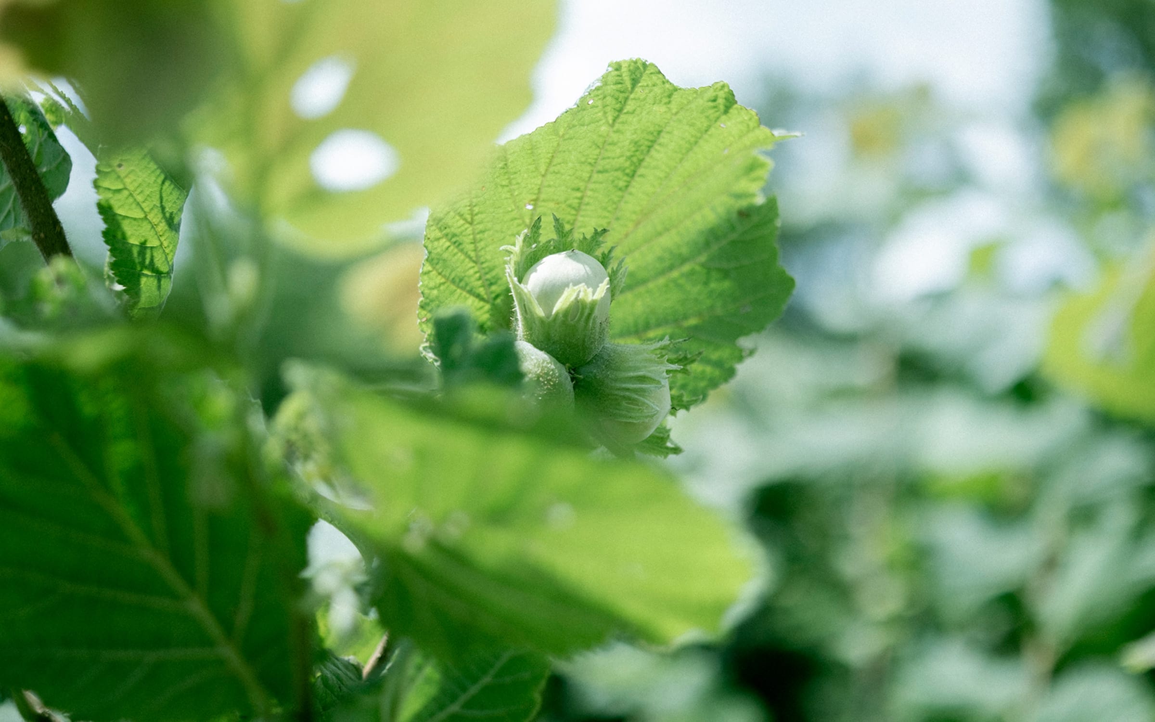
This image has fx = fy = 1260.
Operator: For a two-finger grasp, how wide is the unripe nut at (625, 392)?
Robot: 0.7 in
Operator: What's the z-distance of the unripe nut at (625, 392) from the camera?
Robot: 9.2 in
